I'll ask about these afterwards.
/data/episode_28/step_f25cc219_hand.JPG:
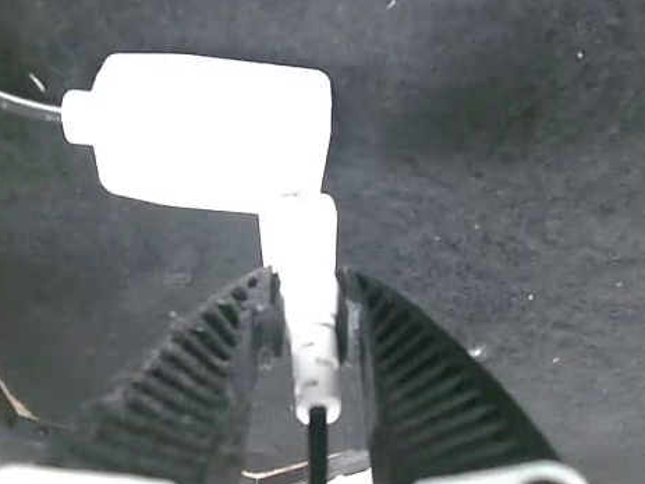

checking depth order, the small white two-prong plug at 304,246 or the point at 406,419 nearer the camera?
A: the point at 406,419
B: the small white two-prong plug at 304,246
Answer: A
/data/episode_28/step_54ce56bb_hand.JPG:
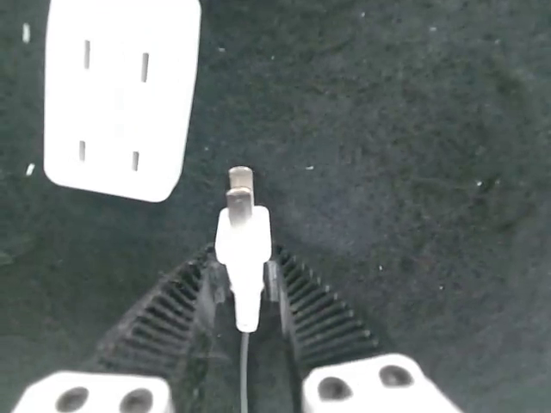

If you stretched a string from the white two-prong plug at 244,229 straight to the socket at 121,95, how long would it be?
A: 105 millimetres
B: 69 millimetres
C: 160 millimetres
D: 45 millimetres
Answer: D
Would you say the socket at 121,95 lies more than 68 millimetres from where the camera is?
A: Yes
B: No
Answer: A
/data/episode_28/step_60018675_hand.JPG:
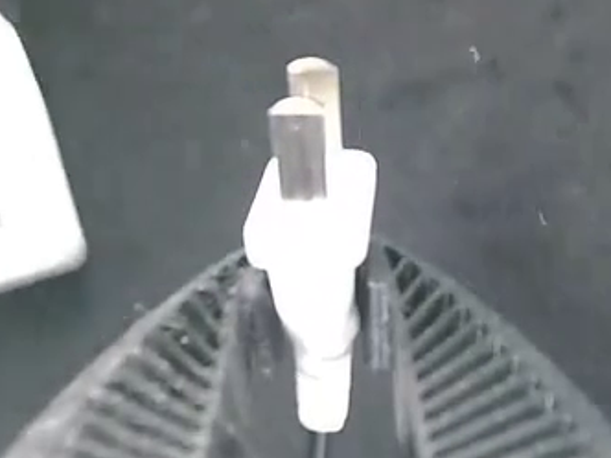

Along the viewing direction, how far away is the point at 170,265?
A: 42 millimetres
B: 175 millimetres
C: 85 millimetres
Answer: B
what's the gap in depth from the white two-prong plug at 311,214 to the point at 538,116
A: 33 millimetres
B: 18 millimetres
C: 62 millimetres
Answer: C
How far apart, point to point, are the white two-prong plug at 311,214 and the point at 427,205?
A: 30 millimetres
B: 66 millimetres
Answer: B
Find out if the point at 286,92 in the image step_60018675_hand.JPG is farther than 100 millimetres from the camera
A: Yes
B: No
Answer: A
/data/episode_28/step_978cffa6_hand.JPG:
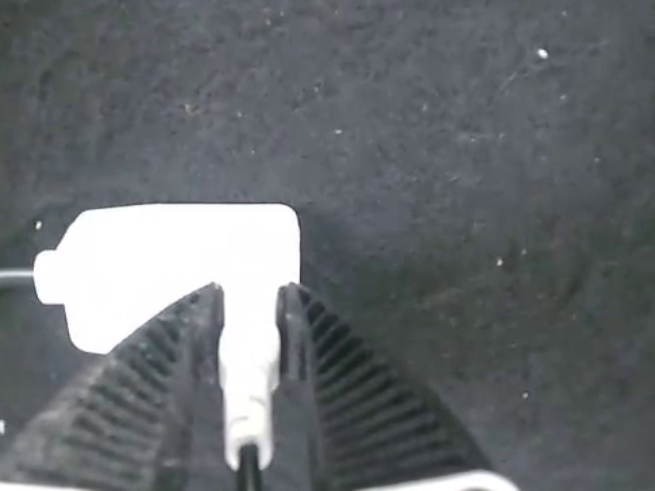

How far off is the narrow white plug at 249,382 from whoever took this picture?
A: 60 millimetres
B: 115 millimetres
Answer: B
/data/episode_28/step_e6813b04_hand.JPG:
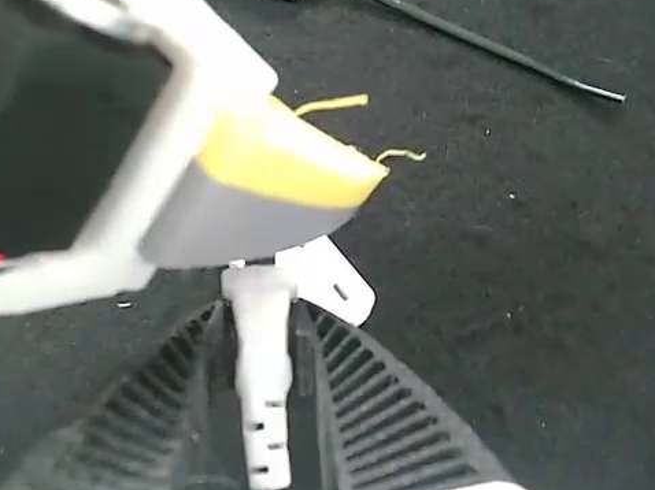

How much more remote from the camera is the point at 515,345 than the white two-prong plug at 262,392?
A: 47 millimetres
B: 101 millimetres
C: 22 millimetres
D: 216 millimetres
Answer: B
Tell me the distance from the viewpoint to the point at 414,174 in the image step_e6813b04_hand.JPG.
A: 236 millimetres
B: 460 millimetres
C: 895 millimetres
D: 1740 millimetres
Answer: A
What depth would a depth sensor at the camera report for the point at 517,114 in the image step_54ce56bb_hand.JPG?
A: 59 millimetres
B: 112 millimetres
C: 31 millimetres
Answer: B
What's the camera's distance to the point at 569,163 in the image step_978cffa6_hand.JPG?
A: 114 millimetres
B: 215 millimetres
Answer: A
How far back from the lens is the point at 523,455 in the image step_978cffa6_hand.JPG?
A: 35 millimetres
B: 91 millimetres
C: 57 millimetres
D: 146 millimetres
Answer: D
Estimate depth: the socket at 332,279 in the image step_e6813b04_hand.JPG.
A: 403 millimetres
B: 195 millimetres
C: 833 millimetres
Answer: B
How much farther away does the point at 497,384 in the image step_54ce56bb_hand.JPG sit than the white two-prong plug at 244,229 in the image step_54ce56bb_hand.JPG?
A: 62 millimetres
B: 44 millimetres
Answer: B
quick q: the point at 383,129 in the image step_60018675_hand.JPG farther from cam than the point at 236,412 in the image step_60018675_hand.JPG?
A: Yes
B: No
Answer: A
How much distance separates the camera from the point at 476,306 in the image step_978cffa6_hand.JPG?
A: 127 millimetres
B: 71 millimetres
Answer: A
